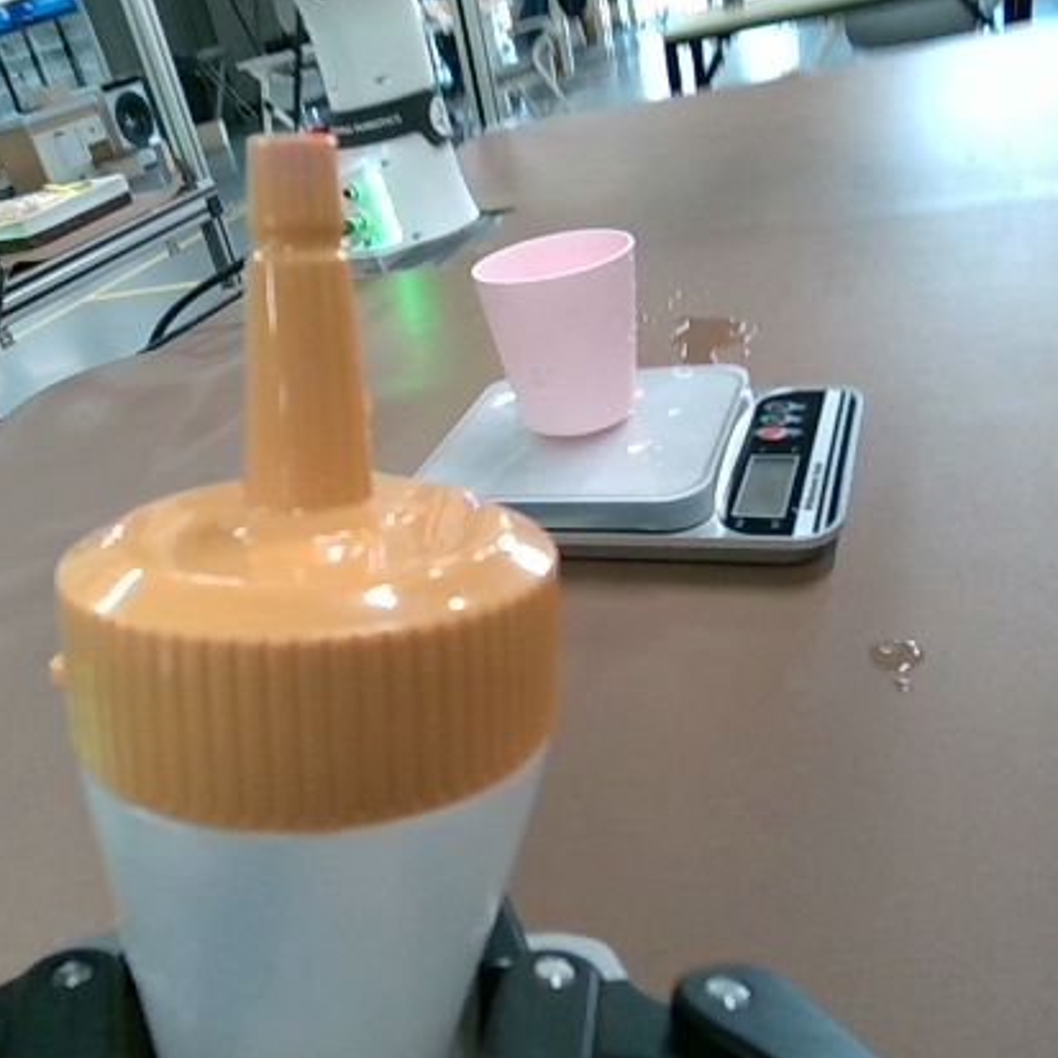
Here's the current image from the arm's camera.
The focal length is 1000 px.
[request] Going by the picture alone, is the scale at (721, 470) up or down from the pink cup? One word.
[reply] Down.
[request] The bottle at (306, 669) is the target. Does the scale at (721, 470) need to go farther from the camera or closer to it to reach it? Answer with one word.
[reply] Closer.
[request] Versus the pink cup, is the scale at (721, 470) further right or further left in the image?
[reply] Right.
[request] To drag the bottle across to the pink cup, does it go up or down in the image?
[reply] Up.
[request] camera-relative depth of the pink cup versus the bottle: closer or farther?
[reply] Farther.
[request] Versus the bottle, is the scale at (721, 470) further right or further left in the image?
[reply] Right.
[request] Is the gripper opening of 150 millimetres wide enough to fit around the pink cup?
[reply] Yes.
